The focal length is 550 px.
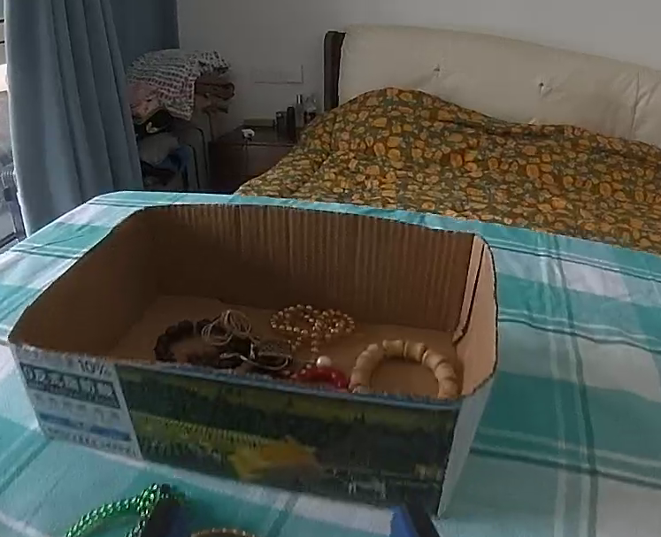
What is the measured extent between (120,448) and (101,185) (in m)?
1.76

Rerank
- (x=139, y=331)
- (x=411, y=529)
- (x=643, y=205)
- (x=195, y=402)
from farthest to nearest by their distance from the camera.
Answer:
(x=643, y=205) > (x=139, y=331) > (x=195, y=402) > (x=411, y=529)

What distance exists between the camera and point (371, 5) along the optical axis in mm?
2273

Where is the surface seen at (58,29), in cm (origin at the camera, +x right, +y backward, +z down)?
(-89.1, -157.7, -86.4)

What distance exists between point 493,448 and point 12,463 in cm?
32.4

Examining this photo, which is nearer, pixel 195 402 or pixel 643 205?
pixel 195 402

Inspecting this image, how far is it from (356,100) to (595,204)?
1034 mm

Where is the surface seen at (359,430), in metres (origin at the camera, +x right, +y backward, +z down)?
(0.015, -0.262, 0.080)

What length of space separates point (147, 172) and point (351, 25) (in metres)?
1.13

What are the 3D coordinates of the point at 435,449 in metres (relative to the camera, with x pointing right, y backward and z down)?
(0.054, -0.258, 0.089)

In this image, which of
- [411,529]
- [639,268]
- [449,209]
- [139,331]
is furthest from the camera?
[449,209]

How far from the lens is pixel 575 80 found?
2.02 meters

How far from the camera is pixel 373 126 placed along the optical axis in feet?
6.75

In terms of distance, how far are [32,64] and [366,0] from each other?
4.734ft

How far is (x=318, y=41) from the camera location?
2.41 m

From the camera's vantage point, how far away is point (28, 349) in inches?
11.53

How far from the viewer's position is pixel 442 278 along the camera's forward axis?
1.412 feet

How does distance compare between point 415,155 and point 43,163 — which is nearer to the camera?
point 43,163

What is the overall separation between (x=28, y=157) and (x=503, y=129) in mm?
1758

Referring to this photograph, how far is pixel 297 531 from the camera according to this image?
0.27 meters

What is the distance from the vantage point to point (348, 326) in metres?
0.45

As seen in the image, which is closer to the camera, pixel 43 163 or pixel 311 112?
pixel 43 163

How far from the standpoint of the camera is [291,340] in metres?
0.43
